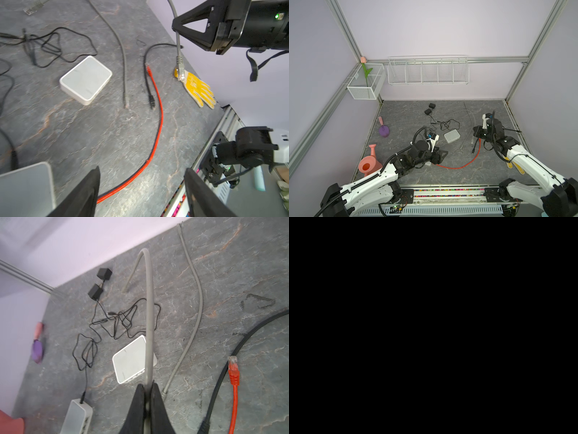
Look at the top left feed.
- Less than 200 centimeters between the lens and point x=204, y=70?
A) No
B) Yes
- B) Yes
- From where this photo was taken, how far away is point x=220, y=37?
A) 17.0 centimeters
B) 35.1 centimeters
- A) 17.0 centimeters
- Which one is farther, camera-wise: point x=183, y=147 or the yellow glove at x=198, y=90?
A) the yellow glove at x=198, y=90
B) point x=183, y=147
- A) the yellow glove at x=198, y=90
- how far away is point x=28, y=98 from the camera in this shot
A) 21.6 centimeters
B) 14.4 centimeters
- A) 21.6 centimeters
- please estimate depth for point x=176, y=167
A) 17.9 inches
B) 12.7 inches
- B) 12.7 inches
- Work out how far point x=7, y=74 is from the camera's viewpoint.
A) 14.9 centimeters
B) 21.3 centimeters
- B) 21.3 centimeters
